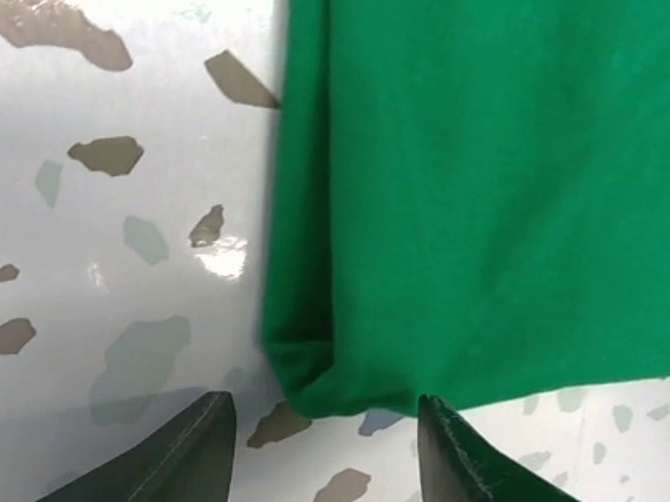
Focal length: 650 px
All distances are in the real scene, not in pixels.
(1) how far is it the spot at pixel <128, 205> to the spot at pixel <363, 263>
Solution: 5.4 cm
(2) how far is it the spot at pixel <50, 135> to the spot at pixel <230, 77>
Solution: 3.7 cm
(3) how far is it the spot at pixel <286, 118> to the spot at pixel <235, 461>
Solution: 8.2 cm
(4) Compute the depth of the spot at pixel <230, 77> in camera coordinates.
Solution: 13.7 cm
